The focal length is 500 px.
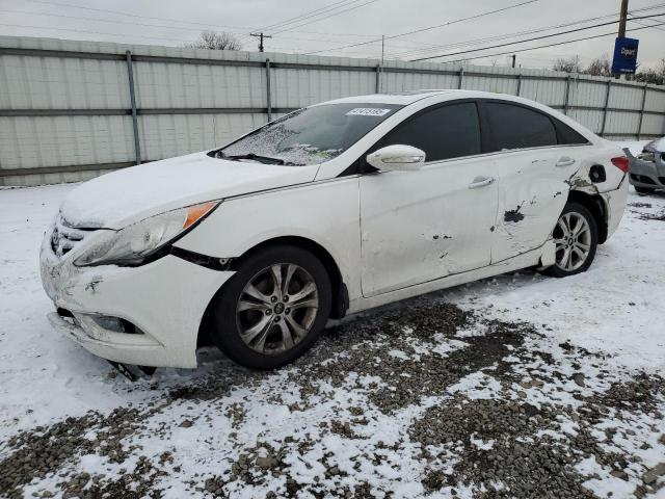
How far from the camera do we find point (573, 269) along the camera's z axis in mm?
4445

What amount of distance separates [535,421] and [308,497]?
3.82 feet

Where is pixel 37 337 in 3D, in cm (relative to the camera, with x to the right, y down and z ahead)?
(-192, 57, 327)

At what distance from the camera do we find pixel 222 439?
2297 millimetres

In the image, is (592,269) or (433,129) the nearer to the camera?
(433,129)

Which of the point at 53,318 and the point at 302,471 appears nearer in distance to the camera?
the point at 302,471

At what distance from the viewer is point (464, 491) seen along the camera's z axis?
197 centimetres

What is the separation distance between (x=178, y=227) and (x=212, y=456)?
1079 mm

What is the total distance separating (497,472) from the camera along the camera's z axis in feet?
6.81

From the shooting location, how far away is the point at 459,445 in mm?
2236

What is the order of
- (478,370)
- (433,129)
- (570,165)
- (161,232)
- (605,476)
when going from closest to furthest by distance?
(605,476) → (161,232) → (478,370) → (433,129) → (570,165)

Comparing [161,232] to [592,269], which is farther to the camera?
[592,269]

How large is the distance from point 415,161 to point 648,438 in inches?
71.9

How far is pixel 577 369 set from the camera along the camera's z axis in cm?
289

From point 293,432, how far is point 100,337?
1.06 meters

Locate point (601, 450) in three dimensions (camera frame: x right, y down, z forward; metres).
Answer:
(1.18, 0.88, 2.20)

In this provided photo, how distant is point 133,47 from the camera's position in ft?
32.3

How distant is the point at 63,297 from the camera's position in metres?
2.52

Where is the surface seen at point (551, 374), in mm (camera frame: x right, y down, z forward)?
(1236, 707, 2838)

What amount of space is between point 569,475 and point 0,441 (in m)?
2.50

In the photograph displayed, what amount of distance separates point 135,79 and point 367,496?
392 inches

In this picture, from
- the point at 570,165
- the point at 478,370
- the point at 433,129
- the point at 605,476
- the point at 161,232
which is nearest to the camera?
the point at 605,476

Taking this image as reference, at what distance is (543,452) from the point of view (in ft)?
7.17
